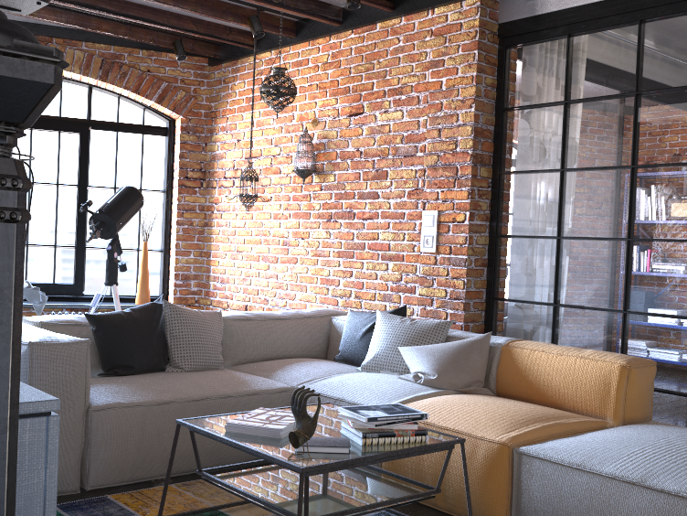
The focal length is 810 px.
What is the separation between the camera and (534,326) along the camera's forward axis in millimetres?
4639

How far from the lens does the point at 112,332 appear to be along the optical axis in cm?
402

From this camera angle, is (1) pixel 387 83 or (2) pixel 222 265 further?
(2) pixel 222 265

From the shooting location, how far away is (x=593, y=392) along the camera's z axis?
370 centimetres

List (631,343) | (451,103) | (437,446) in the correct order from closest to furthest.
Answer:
1. (437,446)
2. (631,343)
3. (451,103)

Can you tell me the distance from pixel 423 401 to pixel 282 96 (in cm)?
284

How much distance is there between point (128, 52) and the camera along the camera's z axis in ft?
21.9

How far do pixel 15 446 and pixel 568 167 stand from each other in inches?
160

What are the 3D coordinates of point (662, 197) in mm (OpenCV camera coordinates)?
(1597, -304, 4087)

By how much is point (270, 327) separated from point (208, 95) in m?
2.88

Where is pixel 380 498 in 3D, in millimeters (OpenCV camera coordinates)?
(132, 855, 2881)

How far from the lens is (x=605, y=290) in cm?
431

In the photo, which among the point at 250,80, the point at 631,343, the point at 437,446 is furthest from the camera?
the point at 250,80

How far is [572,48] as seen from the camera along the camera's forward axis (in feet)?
14.8

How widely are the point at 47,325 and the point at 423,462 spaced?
1.98 metres

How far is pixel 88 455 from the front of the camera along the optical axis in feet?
11.1

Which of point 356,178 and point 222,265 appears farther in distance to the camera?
point 222,265

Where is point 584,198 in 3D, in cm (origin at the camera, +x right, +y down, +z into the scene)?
(131, -32, 442)

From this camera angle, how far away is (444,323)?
440cm

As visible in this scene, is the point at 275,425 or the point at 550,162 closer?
the point at 275,425

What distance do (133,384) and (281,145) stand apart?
2835 millimetres

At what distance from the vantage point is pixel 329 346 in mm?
5121

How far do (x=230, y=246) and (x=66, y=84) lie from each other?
128ft
